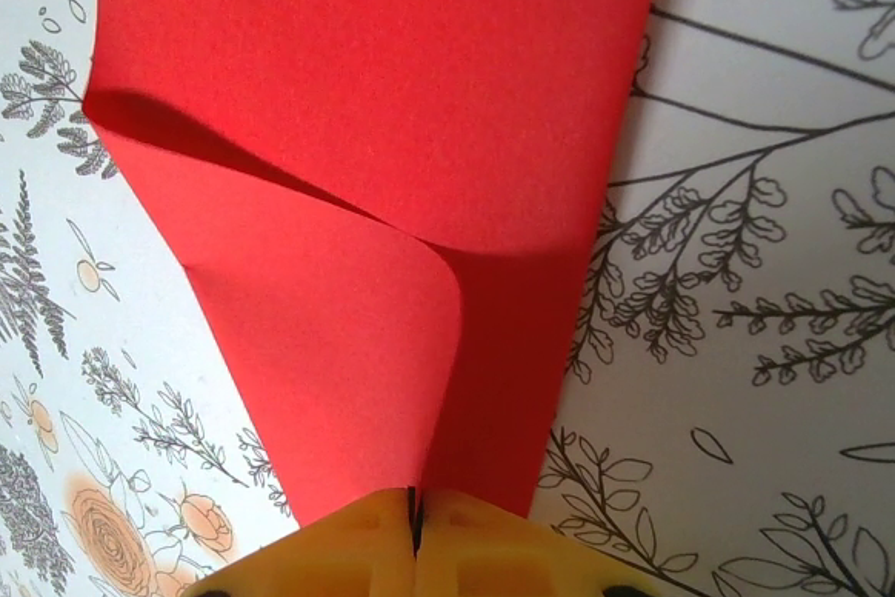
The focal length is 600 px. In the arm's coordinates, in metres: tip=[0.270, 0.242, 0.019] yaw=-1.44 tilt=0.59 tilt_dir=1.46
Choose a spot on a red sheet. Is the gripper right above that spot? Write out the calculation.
Red sheet: pixel (360, 117)
Spot straight below the gripper: (438, 494)
Error right in the picture ≈ -0.011 m
Error up in the picture ≈ 0.060 m
Picture right, in the arm's axes = (cos(yaw), sin(yaw)) = (cos(-1.44), sin(-1.44)) = (0.130, -0.991)
Picture up, in the arm's axes = (-sin(yaw), cos(yaw)) = (0.991, 0.130)
Move = error right * picture right + error up * picture up = -0.011 * (0.130, -0.991) + 0.060 * (0.991, 0.130) = (0.058, 0.019) m
Goal = tip + move = (0.270, 0.242) + (0.058, 0.019) = (0.328, 0.261) m
Length of the move = sqrt(0.058^2 + 0.019^2) = 0.061 m
Lined up (within 0.02 m)? 0.061 >= 0.02, so no
